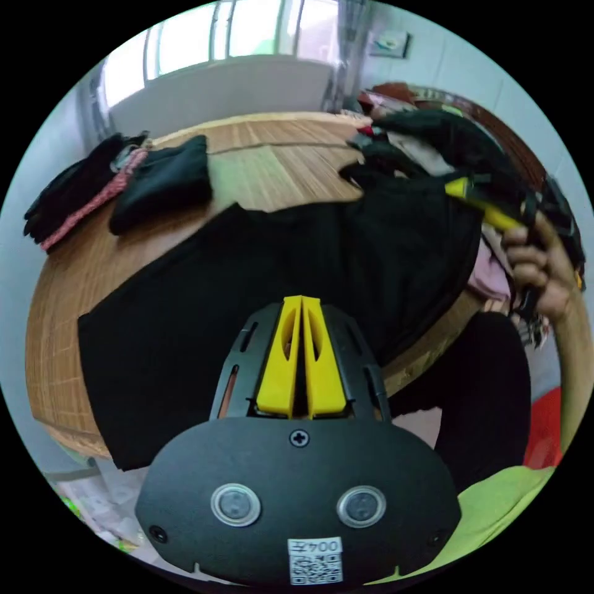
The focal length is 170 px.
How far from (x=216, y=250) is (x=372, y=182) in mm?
562

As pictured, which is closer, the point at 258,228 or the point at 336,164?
the point at 258,228

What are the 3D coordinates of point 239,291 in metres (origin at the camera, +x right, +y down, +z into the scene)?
(-0.100, -0.020, 0.282)

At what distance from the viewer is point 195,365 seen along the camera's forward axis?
23.0 centimetres

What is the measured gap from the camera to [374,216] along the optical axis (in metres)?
0.411

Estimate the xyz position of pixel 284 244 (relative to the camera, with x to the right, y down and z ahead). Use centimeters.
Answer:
(-2.7, -11.6, 33.7)

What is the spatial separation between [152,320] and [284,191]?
470 millimetres

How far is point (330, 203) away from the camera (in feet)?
1.363

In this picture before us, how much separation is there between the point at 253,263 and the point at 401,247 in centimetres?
33.8

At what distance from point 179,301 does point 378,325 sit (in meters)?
0.346

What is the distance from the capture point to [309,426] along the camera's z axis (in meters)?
0.049

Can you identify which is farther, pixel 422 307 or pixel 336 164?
pixel 336 164

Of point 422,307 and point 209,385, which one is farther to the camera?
point 422,307

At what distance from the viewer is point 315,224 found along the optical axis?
371 mm

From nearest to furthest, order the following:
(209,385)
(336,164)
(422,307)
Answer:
(209,385) < (422,307) < (336,164)

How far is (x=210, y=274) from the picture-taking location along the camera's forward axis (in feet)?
0.938

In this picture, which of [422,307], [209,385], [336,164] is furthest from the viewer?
[336,164]

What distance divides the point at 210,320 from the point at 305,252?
0.705 ft

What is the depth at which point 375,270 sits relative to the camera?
12.86 inches

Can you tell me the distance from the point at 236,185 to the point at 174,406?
59.0cm

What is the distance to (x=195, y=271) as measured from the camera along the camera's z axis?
28.6cm

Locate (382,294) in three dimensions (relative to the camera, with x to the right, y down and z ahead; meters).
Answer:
(0.156, -0.016, 0.301)

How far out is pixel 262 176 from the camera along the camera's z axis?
490 mm
